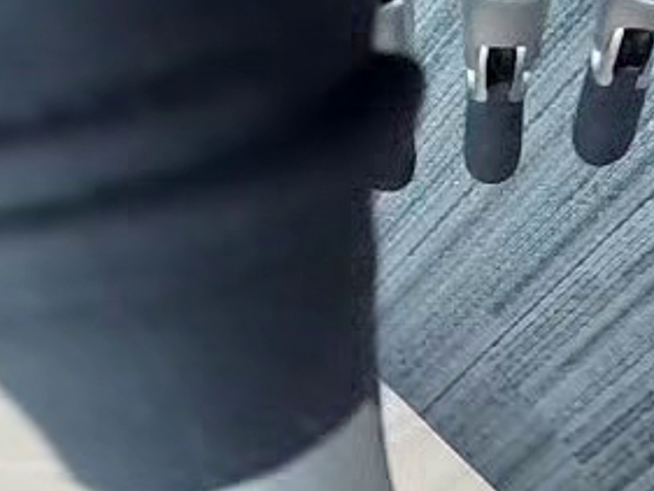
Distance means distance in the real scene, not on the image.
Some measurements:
Distance of point x=503, y=91 relative to point x=252, y=485?
Approximately 13.9 cm.
Of point x=280, y=331 and point x=510, y=364, which is a longer way from the camera?
Point x=510, y=364.
Camera-to-point x=450, y=236 range?
Approximately 62.9 cm.
Which is at a greater distance from the camera, point x=26, y=171 or point x=610, y=238?
Point x=610, y=238.
Point x=252, y=485 is how far from the camera?
Approximately 5.3 cm.
distance from camera to point x=503, y=91?
Approximately 17.1 cm.
Point x=450, y=236 to point x=280, y=331, how far?
Approximately 59.1 cm.
